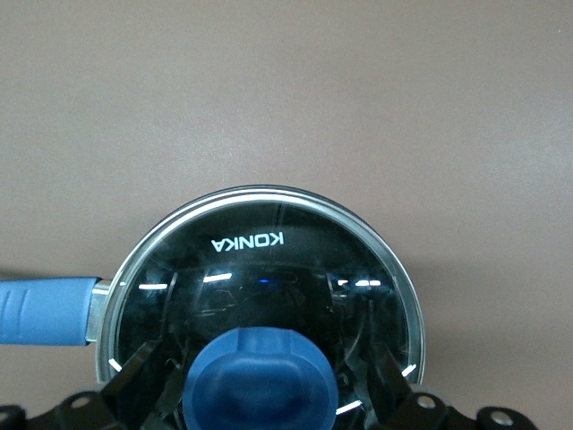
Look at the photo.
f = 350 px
In your own frame, how far and which ways do you need to move to touch the lid located at (260, 268)? Use a full sentence. For the tool tip to get to the lid located at (260, 268), move it 3 mm left, 38 mm up and 8 mm forward.
